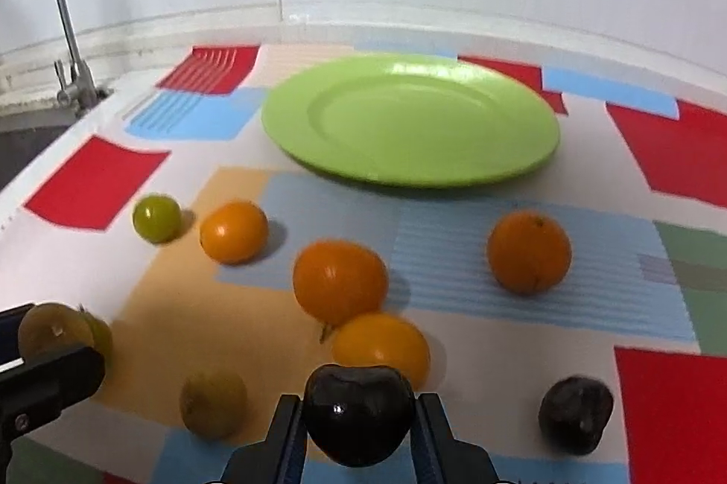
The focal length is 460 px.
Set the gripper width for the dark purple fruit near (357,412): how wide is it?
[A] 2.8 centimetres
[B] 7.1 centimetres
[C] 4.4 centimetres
[A] 2.8 centimetres
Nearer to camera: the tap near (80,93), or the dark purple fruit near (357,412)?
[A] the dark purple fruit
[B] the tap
[A] the dark purple fruit
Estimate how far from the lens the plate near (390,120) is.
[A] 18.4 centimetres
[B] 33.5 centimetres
[B] 33.5 centimetres
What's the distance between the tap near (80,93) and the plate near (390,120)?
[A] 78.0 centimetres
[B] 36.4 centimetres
[B] 36.4 centimetres
